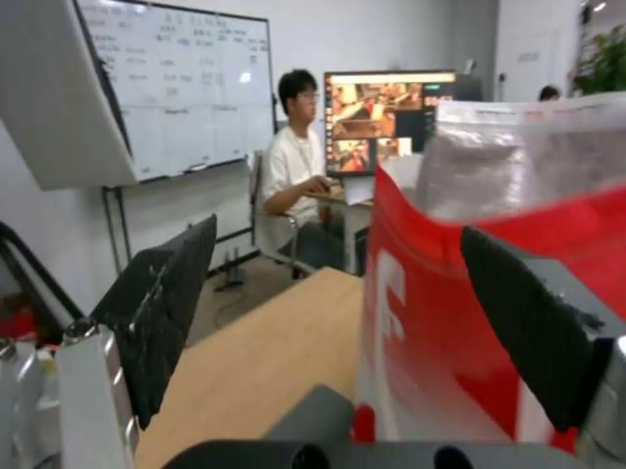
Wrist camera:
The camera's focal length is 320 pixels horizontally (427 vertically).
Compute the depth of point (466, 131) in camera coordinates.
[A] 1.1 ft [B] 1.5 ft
[B]
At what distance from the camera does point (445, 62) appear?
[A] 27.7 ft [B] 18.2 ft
[B]
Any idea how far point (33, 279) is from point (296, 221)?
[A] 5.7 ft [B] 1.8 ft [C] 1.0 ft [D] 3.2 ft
[A]
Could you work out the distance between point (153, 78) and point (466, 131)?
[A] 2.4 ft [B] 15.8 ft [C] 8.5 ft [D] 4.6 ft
[C]
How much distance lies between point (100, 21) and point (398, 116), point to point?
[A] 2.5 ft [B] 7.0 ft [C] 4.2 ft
[B]
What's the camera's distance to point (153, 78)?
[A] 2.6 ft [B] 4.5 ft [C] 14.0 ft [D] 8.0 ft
[D]
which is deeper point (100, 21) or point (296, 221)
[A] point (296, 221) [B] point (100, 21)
[B]
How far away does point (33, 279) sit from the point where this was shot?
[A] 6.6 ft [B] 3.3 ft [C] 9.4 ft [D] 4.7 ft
[A]
